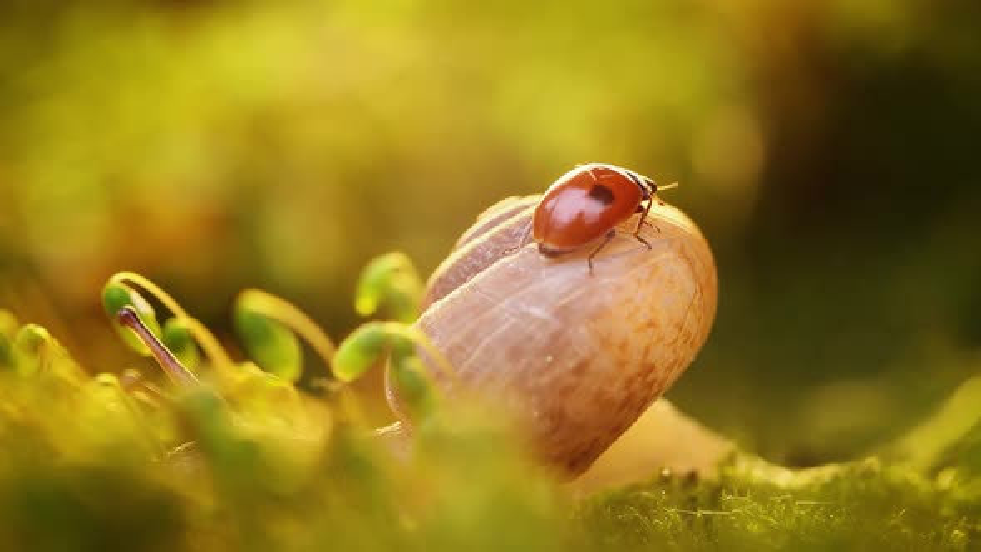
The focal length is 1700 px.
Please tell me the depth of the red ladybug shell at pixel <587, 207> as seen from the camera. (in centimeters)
~8 centimetres.
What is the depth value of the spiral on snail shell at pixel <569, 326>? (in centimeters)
~8 centimetres.
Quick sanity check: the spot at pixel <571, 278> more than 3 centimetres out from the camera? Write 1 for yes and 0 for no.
1
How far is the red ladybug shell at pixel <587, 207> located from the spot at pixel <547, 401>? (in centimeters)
~1 centimetre.
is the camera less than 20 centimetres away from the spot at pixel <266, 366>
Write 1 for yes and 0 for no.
1
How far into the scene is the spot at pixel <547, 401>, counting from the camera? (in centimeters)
~8 centimetres.
